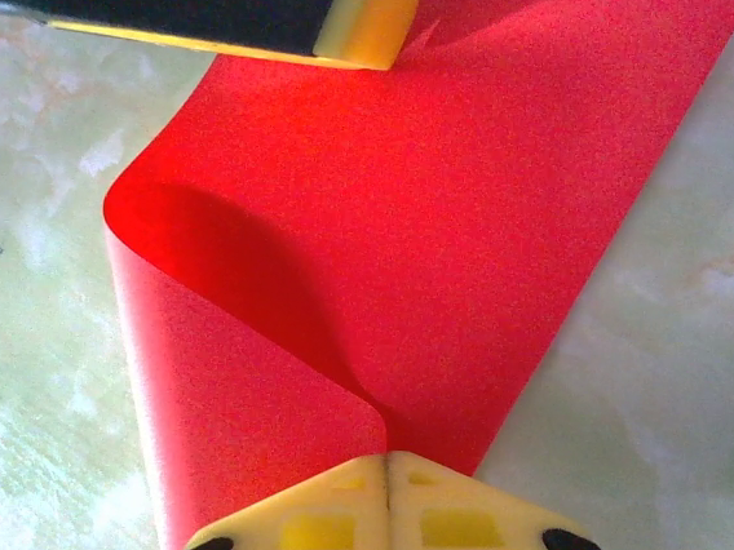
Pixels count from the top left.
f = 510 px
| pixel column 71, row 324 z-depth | 12.6 centimeters |
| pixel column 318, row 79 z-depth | 11.3 centimeters |
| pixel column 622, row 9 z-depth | 9.5 centimeters |
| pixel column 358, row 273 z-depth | 10.5 centimeters |
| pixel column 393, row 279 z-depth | 10.3 centimeters |
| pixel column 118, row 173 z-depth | 12.7 centimeters |
